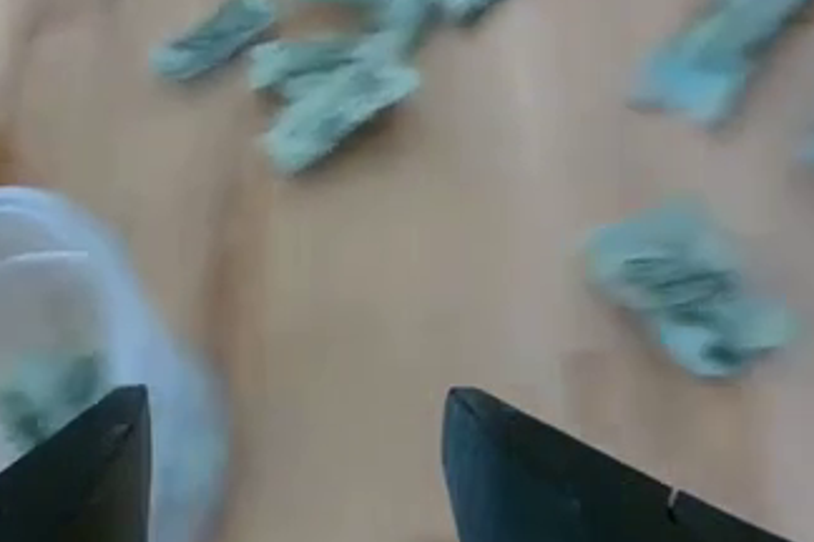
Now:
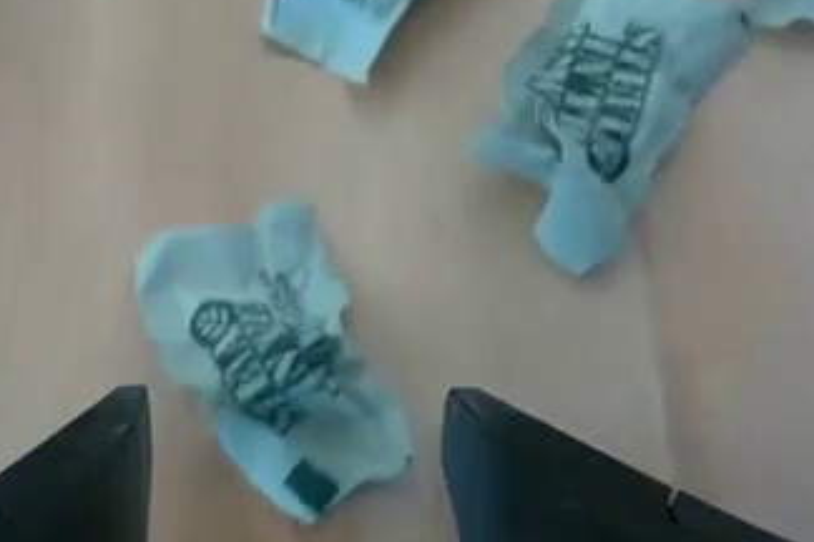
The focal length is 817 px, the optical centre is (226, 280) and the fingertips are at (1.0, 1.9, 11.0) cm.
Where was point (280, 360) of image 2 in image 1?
[688, 286]
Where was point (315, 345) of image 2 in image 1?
[709, 277]
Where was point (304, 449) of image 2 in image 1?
[711, 335]
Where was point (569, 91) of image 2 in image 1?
out of view
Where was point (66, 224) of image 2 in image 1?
[524, 227]
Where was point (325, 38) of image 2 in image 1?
[691, 97]
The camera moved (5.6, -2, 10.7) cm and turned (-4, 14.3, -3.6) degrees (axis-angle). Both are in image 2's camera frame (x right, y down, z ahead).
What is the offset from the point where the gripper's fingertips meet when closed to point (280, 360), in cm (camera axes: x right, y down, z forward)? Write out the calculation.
Match in image 1: (688, 286)
Lens distortion: small
Corrected for the turn = (688, 286) rotated by (4, -14.3, 3.6) degrees = (449, 251)
Parallax in x = 449 − 280 = 169 px
Pixels from centre = 449 − 226 = 223 px
Depth = (focal length × move right − pixels from centre × move ahead) ÷ parallax = (817 × 5.6 − 223 × 10.7) ÷ 169 = (4575.2 − 2386.1) ÷ 169 = 2189.1 ÷ 169 = 13.0 cm
Right of the camera = (x − centre x) × depth ÷ focal length = (280 − 226) × 13.0 ÷ 817 = 0.9 cm
Down from the camera = (y − centre y) × depth ÷ focal length = (360 − 280) × 13.0 ÷ 817 = 1.3 cm
Offset = (right, down, depth) − fingertips = (0.9, 1.3, 13.0) − (1.0, 1.9, 11.0) = (-0.1, -0.6, 2.0) cm
Would closing now pinch that exact spot? no
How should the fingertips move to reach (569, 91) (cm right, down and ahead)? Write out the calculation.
Match in image 1: out of view, so can't triangulate
Estimated depth ≈ 12.9 cm
Right of the camera = (x − centre x) × depth ÷ focal length = (569 − 226) × 12.9 ÷ 817 = 5.4 cm
Down from the camera = (y − centre y) × depth ÷ focal length = (91 − 280) × 12.9 ÷ 817 = -3.0 cm
Offset = (right, down, depth) − fingertips = (5.4, -3.0, 12.9) − (1.0, 1.9, 11.0) = (4.4, -4.9, 1.9) cm
Would closing now pinch that exact spot? no
